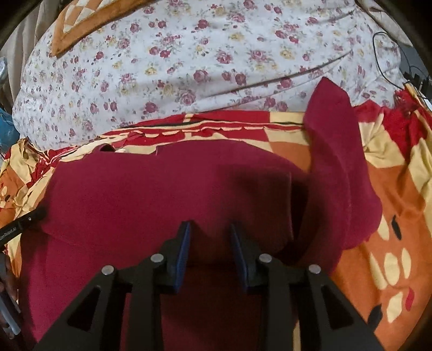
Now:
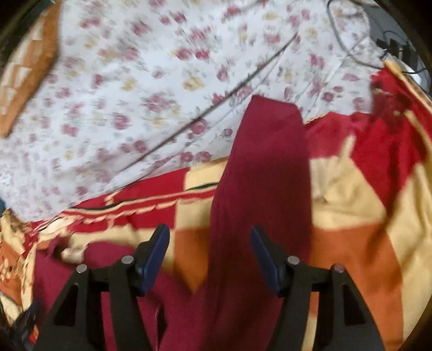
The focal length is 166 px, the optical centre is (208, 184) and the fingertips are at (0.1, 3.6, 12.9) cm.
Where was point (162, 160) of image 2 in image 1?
[251, 97]
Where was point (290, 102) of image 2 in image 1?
[344, 90]
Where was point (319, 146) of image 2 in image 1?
[363, 116]
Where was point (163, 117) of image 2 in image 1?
[263, 65]
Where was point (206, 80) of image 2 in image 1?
[296, 56]
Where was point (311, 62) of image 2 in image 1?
[358, 71]
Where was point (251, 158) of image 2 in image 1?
[323, 114]
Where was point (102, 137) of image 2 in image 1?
[202, 63]
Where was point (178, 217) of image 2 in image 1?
[268, 136]
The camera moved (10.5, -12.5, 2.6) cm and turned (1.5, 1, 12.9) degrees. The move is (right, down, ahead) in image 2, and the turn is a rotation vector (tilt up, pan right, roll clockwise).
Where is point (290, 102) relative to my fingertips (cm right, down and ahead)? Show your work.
Same point in image 1: (344, 90)
Lens distortion: too large to triangulate
Depth ≈ 19.3 cm
Right of the camera ≈ 11.6 cm
Down from the camera ≈ -11.7 cm
Offset = (right, down, depth) − fingertips = (11.6, -11.7, 19.3) − (0.1, 3.6, 12.9) = (11.5, -15.3, 6.4) cm
Would the fingertips close on that exact spot? no
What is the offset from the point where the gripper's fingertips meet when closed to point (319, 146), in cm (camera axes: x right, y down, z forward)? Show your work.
Same point in image 1: (363, 116)
Lens distortion: too large to triangulate
Depth ≈ 15.2 cm
Right of the camera ≈ 12.3 cm
Down from the camera ≈ -4.2 cm
Offset = (right, down, depth) − fingertips = (12.3, -4.2, 15.2) − (0.1, 3.6, 12.9) = (12.2, -7.8, 2.3) cm
Would the fingertips close on that exact spot? no
